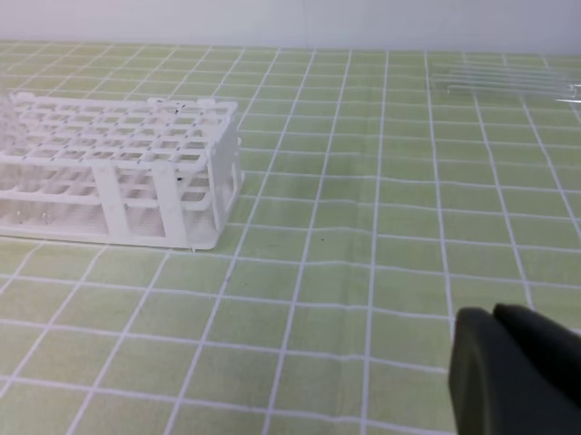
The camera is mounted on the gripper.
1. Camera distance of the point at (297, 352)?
roughly 30.6 cm
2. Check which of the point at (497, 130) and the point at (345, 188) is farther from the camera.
the point at (497, 130)
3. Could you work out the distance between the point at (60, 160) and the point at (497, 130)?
roughly 39.2 cm
